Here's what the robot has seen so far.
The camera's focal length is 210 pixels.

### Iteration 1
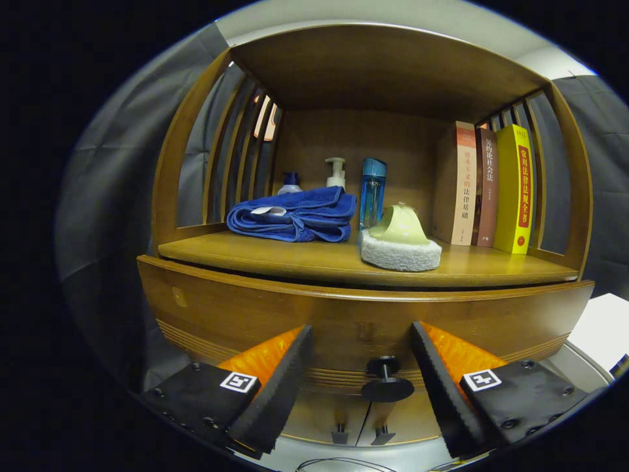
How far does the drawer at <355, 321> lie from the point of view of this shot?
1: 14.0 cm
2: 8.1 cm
1
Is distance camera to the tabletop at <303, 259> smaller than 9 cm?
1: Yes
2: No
2
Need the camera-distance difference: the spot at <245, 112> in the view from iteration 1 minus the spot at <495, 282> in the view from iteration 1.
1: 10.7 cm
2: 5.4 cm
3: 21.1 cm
3

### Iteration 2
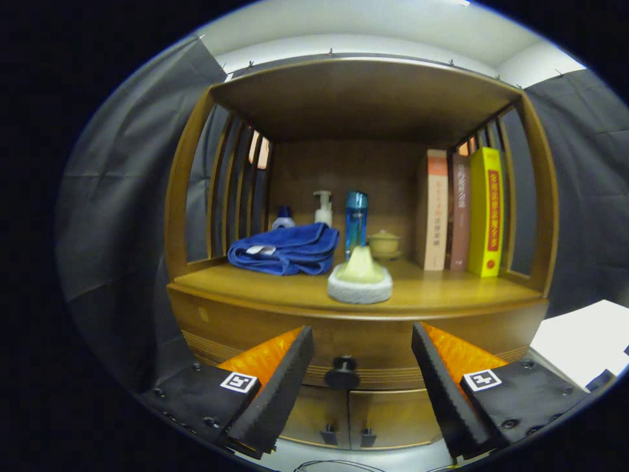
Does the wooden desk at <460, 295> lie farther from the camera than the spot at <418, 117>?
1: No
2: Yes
1
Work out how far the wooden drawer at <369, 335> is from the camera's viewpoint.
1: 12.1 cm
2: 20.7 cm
2
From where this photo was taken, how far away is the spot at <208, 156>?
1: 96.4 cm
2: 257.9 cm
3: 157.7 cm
1
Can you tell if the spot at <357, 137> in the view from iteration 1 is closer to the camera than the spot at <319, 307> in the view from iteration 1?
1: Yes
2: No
2
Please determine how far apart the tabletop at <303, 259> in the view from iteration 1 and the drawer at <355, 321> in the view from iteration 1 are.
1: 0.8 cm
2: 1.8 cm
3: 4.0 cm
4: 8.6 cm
4
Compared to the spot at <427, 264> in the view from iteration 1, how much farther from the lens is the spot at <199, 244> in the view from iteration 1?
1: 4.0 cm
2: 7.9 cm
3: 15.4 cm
2
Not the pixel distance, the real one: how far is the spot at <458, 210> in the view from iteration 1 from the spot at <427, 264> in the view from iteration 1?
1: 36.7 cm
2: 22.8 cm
2
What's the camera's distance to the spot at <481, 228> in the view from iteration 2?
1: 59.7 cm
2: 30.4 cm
2
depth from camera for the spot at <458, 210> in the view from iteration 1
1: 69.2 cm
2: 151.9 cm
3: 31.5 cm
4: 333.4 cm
3
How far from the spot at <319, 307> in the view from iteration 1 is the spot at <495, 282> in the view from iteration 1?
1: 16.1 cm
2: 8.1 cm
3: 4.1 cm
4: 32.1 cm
1
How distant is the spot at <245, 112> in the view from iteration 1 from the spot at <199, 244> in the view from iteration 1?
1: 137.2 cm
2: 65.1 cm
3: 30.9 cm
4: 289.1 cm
3
